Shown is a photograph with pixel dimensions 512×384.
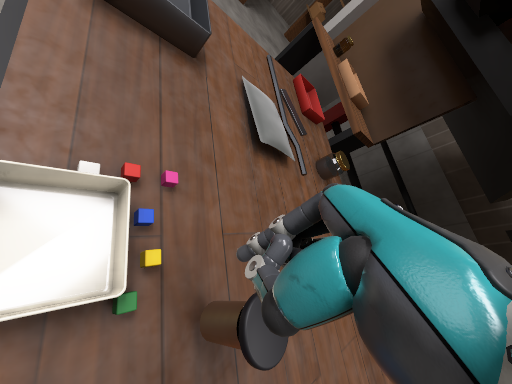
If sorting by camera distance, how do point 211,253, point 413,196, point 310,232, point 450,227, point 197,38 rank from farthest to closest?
1. point 413,196
2. point 450,227
3. point 197,38
4. point 211,253
5. point 310,232

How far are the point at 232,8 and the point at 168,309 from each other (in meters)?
3.804

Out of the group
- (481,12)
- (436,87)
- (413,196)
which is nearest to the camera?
(481,12)

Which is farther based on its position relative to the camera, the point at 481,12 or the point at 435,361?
the point at 481,12

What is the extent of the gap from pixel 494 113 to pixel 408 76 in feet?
2.003

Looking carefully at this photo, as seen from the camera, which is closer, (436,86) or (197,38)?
(197,38)

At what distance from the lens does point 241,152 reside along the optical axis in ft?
1.764

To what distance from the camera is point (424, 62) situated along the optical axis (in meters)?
1.453

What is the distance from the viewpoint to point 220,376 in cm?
31.3

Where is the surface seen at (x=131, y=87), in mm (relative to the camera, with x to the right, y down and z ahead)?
(-230, -193, 371)

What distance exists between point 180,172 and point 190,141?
0.269 feet

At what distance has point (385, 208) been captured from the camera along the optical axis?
61 millimetres

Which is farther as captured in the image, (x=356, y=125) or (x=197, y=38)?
(x=356, y=125)

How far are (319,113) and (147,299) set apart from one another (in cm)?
107.9

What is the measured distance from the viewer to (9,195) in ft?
0.721

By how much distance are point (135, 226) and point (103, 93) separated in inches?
8.97

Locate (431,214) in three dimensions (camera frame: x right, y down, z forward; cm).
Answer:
(275.3, 35.3, 315.4)

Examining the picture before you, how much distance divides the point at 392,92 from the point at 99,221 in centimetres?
200.0

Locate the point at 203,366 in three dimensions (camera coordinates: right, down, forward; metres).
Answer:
(-0.079, 0.261, 0.301)

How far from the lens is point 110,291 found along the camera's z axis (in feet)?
0.818

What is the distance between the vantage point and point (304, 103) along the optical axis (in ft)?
3.139

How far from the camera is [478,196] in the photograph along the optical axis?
9.399 ft

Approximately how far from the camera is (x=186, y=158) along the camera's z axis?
40.5 cm
